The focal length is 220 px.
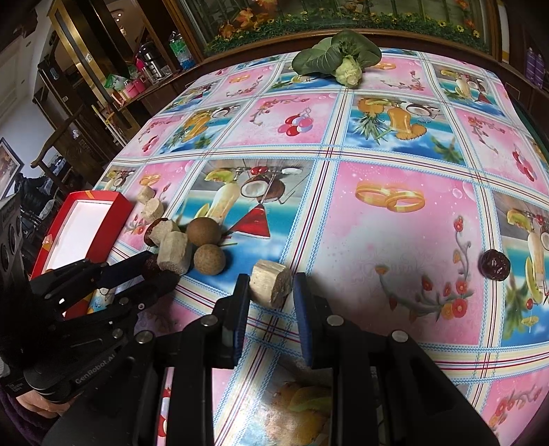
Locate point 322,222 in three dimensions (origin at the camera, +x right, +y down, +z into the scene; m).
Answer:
(0.033, 0.000, 0.145)

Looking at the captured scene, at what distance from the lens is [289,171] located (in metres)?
0.182

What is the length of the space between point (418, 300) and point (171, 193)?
0.246 metres

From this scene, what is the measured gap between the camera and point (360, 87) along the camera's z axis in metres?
0.245

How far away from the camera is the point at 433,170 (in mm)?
140

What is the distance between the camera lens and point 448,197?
0.123 metres

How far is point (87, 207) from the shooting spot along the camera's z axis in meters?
0.281

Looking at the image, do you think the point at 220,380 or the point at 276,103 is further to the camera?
the point at 276,103

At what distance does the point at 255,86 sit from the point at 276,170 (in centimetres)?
26.4

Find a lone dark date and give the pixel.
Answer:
[496, 265]

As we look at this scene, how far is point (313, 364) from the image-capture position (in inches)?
2.51

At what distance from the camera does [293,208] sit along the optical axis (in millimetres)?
159

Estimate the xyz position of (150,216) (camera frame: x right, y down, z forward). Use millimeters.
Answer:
(-127, -7, 194)

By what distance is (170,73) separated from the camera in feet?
3.802

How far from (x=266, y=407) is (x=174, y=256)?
4.58 inches

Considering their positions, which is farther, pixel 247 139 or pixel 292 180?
pixel 247 139

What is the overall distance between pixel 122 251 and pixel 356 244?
0.768 ft

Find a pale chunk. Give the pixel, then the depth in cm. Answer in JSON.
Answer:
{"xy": [271, 288], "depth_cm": 10.6}

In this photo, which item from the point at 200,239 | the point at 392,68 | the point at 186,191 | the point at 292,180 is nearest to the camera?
the point at 200,239
